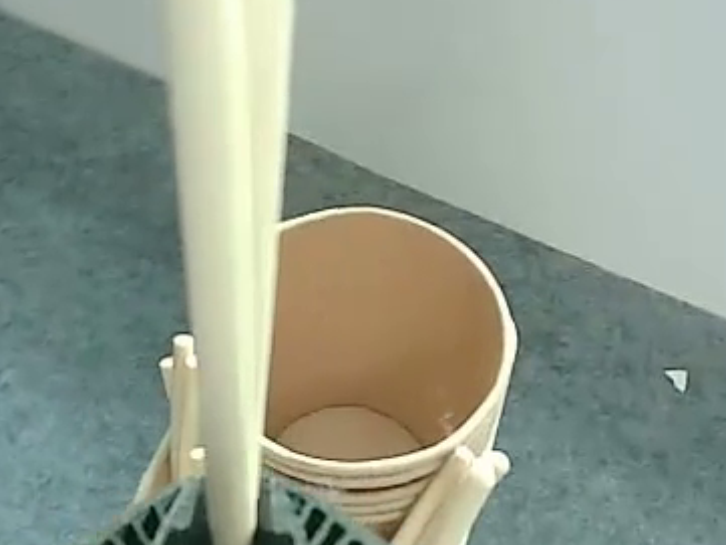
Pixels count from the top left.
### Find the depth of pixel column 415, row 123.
47 centimeters

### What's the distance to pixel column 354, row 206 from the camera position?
49 centimeters

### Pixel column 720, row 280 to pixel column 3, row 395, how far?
34 centimeters

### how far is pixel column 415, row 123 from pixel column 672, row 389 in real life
18 centimeters

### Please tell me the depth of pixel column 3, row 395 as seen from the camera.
41 centimeters

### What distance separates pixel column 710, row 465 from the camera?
40 centimeters

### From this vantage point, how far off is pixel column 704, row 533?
38 centimeters

